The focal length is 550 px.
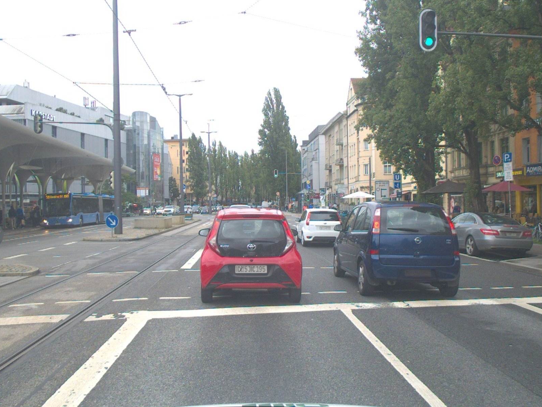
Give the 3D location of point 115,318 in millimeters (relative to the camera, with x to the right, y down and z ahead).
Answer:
(-2114, 1492, 7368)

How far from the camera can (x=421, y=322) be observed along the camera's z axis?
7.44m

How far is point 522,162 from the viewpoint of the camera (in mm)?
40670

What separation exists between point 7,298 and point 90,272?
138 inches

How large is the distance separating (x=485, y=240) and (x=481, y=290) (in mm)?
7748

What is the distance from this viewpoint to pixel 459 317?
310 inches

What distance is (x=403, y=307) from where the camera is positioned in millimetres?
8545

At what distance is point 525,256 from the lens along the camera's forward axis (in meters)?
18.2

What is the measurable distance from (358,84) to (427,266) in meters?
32.8

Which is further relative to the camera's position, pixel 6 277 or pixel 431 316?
pixel 6 277

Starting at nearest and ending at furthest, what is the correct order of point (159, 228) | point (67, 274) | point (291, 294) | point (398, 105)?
point (291, 294) → point (67, 274) → point (398, 105) → point (159, 228)

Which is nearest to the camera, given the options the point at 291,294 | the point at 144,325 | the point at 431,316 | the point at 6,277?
the point at 144,325

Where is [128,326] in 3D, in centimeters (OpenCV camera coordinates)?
(-181, 148, 689)

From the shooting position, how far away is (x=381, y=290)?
10.1m

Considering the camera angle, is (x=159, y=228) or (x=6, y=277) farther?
(x=159, y=228)

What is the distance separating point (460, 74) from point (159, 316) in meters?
20.7

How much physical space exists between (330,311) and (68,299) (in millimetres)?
4287

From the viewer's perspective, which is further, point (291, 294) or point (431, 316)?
point (291, 294)

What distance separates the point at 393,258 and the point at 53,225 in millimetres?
42612

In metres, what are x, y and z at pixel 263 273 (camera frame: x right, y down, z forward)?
(-0.12, 0.99, 8.11)

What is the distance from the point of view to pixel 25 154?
154ft

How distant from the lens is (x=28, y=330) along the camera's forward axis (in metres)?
6.70

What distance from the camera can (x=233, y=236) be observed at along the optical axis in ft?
27.7
